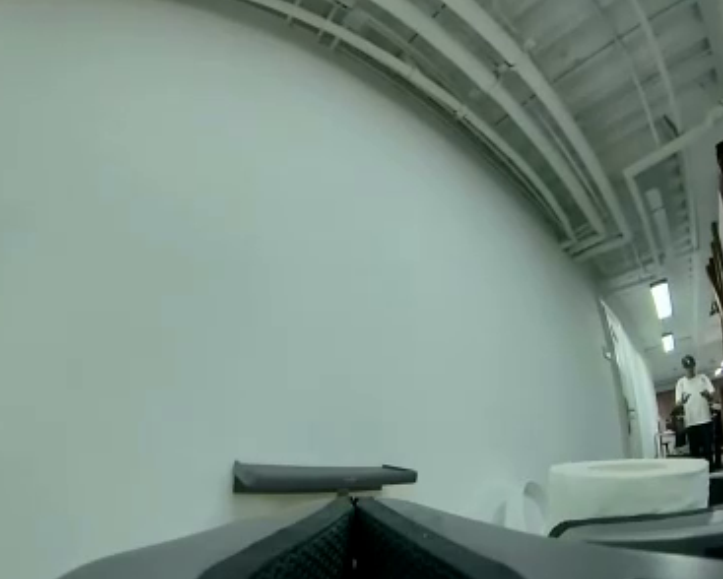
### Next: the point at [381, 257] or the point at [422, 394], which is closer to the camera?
The point at [422, 394].

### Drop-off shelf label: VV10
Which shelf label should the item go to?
The item should go to shelf VV10.

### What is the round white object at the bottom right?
It looks like a roll of white material, with a hollow in its top.

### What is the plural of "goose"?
Geese

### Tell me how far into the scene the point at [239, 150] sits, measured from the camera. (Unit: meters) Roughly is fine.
Around 0.67 m.

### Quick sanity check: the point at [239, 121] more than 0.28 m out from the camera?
Yep.

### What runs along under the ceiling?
White pipes

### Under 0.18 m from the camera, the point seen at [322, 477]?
Nope.

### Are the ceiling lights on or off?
The ceiling lights are on.

